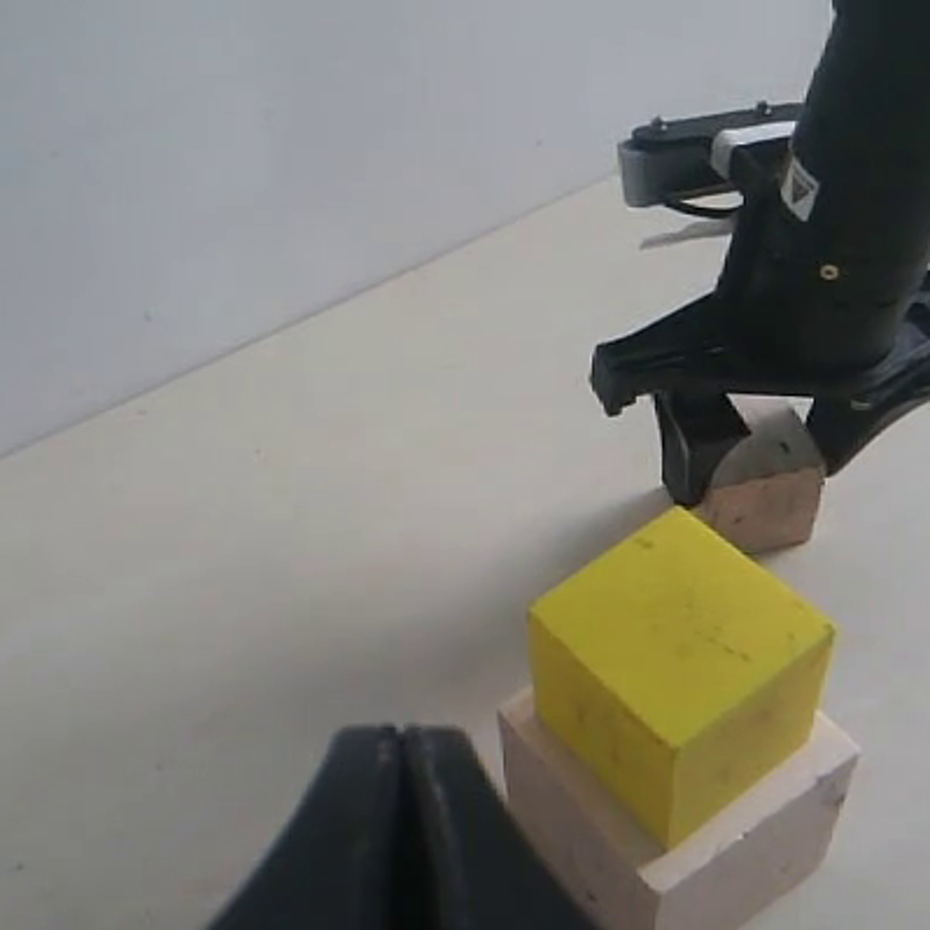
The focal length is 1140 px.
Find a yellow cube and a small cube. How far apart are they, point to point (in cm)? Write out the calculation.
Yellow cube: at (679, 663), depth: about 30.9 cm
Small cube: at (665, 903), depth: about 33.4 cm
Gap across the image: about 7.3 cm
Depth gap = 33.4 - 30.9 = 2.5 cm
Distance = sqrt(gap across the image^2 + depth gap^2) = sqrt(7.3^2 + 2.5^2) = 7.7 cm
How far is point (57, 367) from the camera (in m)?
0.582
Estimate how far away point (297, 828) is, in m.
0.093
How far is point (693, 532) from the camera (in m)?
0.338
